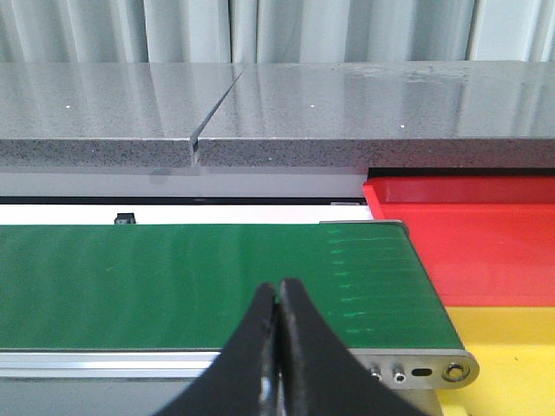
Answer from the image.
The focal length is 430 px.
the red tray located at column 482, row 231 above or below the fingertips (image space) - Above.
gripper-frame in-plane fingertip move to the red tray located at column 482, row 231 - Right: 0.234 m, down: 0.140 m.
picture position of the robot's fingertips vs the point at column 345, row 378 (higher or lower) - Higher.
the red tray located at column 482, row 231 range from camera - 0.497 m.
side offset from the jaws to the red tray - Right: 0.234 m.
